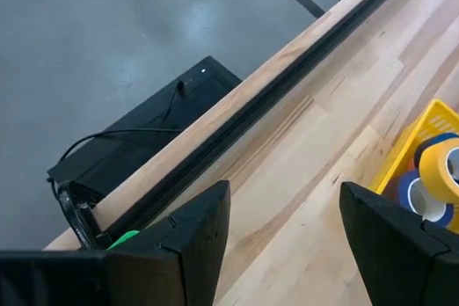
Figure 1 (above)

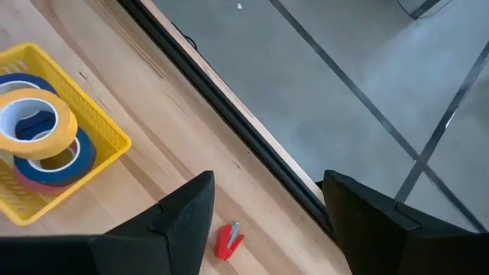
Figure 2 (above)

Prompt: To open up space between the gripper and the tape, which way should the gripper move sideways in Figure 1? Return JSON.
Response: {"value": "left"}

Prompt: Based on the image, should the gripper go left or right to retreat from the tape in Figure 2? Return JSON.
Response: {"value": "right"}

